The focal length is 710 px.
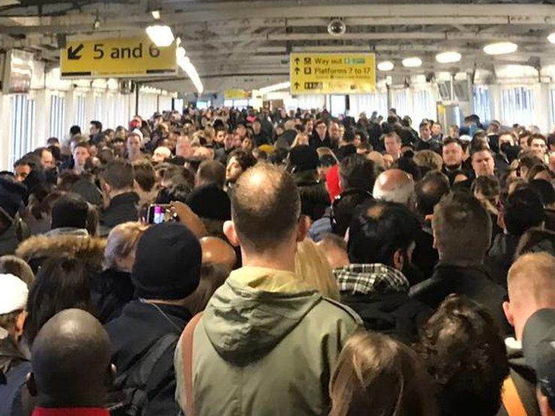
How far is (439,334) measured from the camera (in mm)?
1959

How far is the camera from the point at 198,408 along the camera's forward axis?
2154mm

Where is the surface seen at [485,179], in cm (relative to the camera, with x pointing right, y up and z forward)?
(164, 23, 558)

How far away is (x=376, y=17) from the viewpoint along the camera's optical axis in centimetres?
1127

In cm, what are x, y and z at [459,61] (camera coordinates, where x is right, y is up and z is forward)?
(473, 379, 1838)

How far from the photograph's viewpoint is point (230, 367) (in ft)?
6.85

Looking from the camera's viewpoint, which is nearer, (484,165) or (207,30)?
(484,165)

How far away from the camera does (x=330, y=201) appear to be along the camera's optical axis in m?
5.66

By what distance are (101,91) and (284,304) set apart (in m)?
20.1

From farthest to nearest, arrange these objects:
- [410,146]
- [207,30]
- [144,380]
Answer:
[207,30] > [410,146] > [144,380]

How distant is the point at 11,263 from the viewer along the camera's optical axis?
3519 millimetres

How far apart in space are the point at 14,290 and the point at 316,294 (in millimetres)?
1461

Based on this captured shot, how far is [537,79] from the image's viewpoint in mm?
18355

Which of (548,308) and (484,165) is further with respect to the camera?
(484,165)

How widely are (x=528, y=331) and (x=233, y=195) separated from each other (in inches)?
44.1

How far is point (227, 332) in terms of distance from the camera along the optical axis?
2.04 metres

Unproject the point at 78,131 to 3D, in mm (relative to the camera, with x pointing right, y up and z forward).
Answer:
(-3704, 1425, 13117)

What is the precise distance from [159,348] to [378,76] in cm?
2169

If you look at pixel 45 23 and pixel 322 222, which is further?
pixel 45 23

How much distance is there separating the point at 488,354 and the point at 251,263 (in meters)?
0.73

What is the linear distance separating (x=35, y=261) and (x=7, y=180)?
105cm

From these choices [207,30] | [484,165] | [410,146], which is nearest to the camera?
[484,165]

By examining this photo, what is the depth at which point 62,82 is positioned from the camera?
1744 cm
